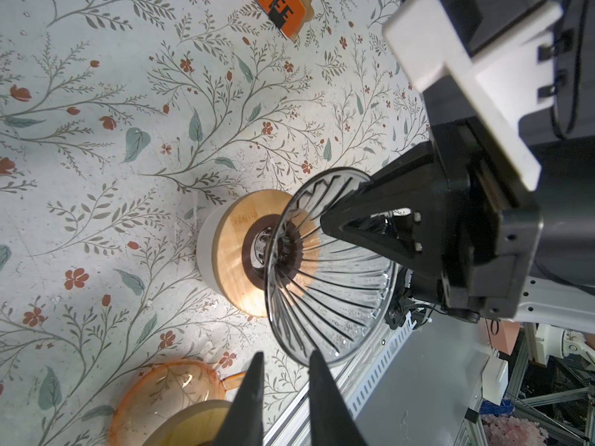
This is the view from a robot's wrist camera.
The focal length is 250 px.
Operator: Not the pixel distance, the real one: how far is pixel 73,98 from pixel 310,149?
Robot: It's about 26.1 cm.
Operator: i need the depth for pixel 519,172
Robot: Close to 11.0 cm.
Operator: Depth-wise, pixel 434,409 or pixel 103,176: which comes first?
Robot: Pixel 103,176 is nearer.
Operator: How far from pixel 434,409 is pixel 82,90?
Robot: About 80.4 cm apart.
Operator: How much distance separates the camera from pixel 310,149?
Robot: It's 36.2 cm away.
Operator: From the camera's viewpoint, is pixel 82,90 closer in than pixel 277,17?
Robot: yes
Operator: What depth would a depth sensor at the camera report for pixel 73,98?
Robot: About 20.2 cm from the camera.
